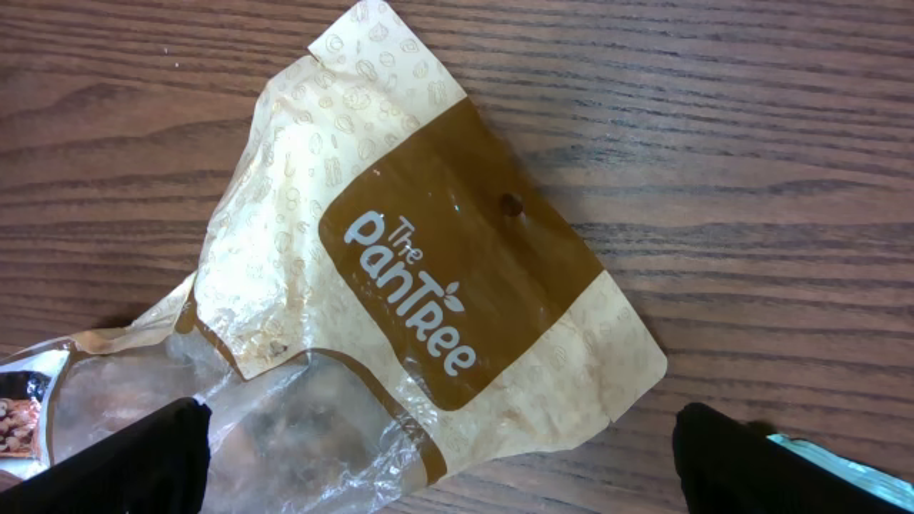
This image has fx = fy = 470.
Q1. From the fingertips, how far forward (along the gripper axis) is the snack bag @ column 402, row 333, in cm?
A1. 4.2 cm

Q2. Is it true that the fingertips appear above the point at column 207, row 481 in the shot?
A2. yes

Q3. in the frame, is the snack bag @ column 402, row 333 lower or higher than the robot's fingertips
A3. higher

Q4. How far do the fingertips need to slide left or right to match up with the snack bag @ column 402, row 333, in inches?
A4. left by 0.6 in

